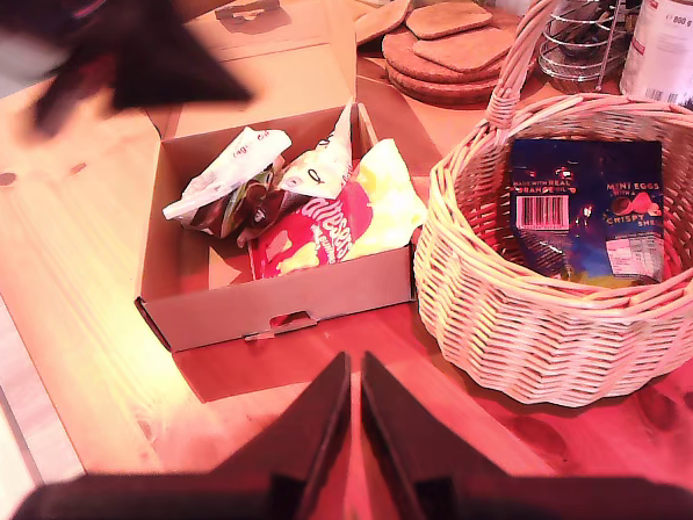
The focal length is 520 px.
1. How much further from the camera does the cardboard box at (281, 296) appear to be than the woven basket at (525, 315)? Round it.
0.11m
2. how much behind the dark blue bag at (590, 209) is the white bag at (229, 161)
Round it.
0.09m
3. I need to know which is nearer the camera, the spot at pixel (322, 167) or the spot at pixel (307, 424).
the spot at pixel (307, 424)
4. From the camera, how far is the spot at pixel (627, 412)? Round it.
0.34m
5. Report the depth value at the spot at pixel (168, 327). Round it.
0.39m
6. Depth of the spot at pixel (225, 271) from the viewer? Round it.
0.46m
7. camera to the spot at pixel (135, 348) distance pls
Round it.
0.42m
8. Could you work out the distance between the dark blue bag at (590, 209) and the woven basket at (525, 315)? Round it.
0.12m
